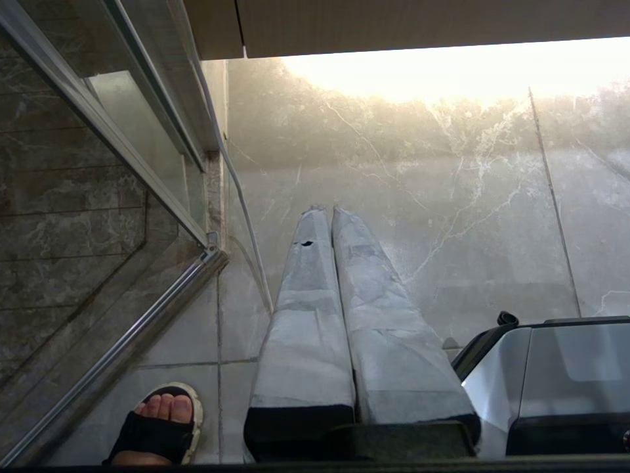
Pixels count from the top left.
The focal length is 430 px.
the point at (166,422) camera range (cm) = 46.7
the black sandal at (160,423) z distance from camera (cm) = 46.4
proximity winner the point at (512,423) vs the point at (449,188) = point at (512,423)
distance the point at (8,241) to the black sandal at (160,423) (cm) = 31.8
